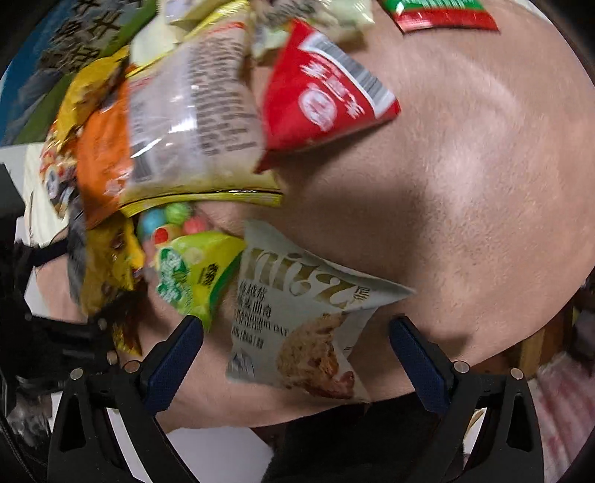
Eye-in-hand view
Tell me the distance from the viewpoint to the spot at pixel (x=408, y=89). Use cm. 7.6 centimeters.
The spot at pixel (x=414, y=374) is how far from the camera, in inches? 3.3 inches.
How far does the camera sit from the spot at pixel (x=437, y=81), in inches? 2.7 inches.
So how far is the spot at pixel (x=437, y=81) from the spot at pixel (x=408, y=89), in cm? 1.7 centimeters.
